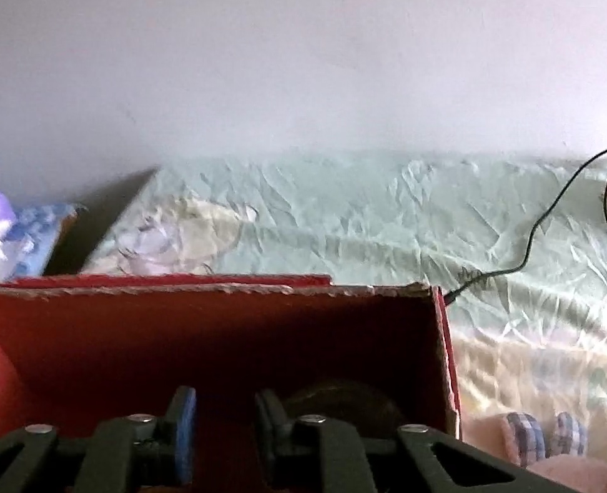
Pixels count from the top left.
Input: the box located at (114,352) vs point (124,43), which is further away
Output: Point (124,43).
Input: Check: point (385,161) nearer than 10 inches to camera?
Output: No.
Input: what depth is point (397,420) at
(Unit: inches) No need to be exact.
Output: 9 inches.
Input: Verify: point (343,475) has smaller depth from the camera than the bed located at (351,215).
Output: Yes.
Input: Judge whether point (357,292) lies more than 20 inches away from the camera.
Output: No.
